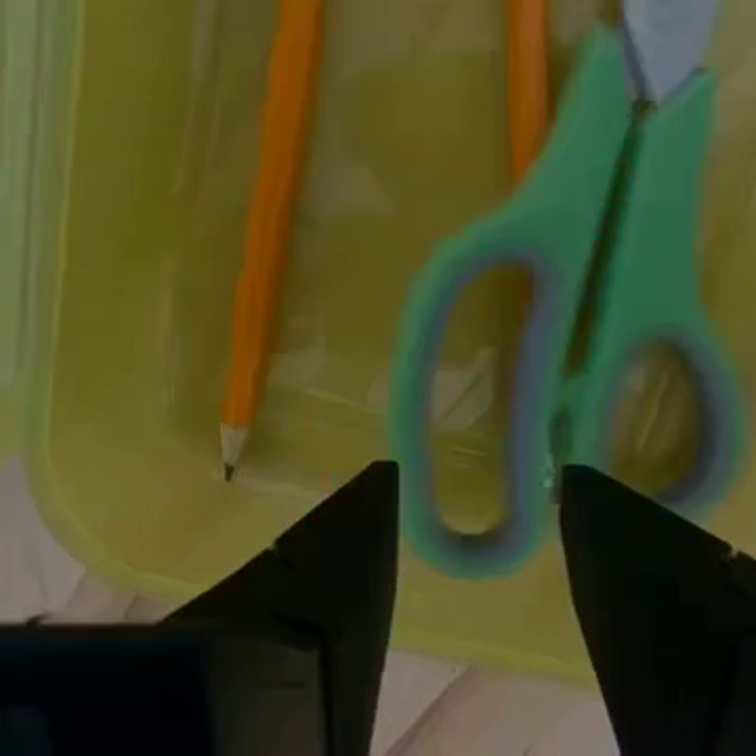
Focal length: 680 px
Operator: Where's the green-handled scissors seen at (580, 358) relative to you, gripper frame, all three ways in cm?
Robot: right by 1.6, up by 2.1, forward by 1.2
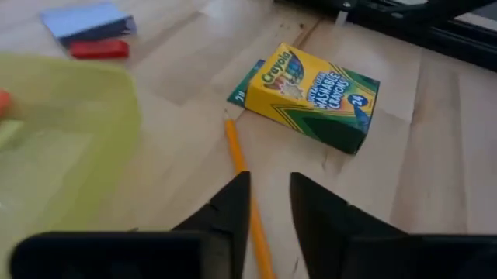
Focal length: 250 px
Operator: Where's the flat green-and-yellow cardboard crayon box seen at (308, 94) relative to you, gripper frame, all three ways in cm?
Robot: right by 3.7, up by 2.2, forward by 10.7
